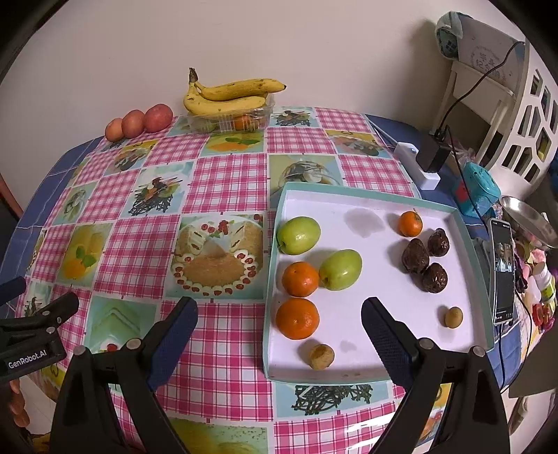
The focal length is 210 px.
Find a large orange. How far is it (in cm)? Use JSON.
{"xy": [297, 319], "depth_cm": 16.9}
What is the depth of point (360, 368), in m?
0.169
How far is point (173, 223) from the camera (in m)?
0.263
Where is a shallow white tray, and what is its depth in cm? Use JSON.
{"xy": [359, 219], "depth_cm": 26.9}
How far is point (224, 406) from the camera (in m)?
0.148
